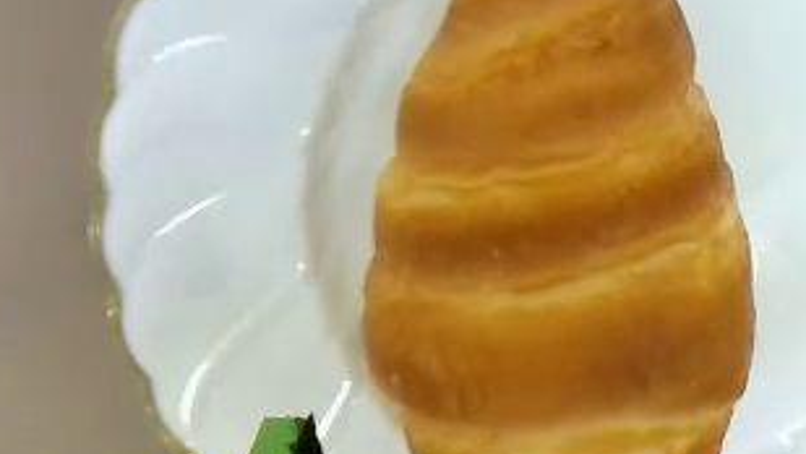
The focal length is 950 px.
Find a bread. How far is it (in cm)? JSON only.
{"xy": [556, 298], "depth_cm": 14.5}
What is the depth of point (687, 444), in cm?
15.6
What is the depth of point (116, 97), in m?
0.156
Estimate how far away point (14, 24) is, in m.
0.162
